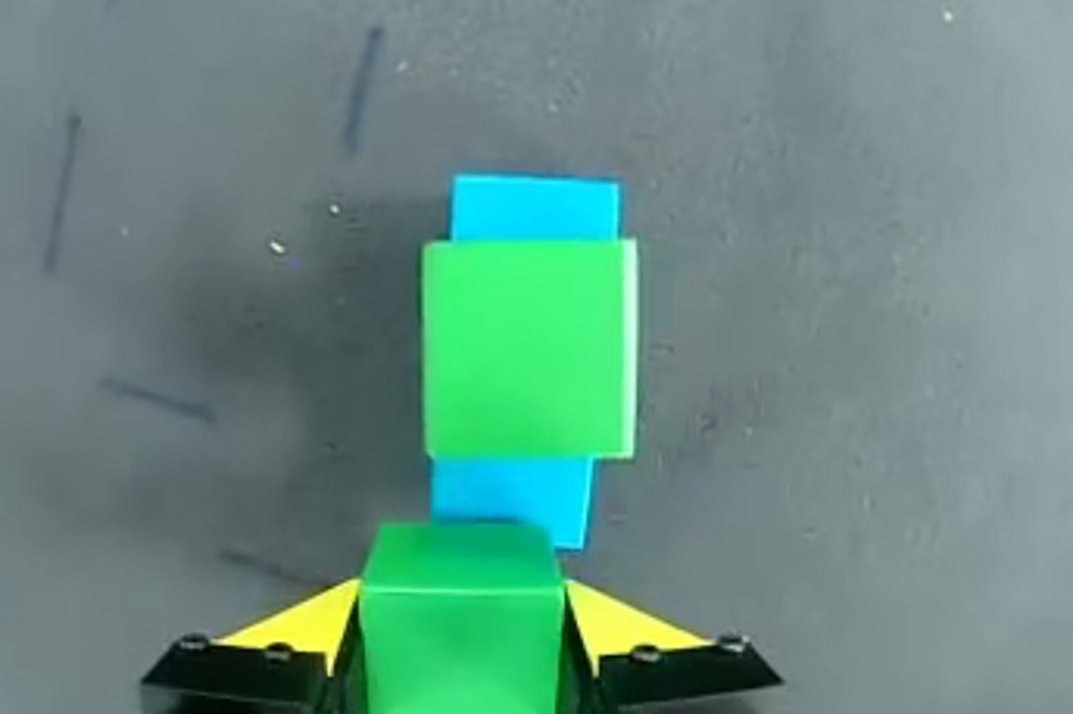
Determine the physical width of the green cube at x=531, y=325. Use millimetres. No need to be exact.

29 mm

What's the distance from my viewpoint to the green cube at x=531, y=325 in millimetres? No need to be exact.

89 mm

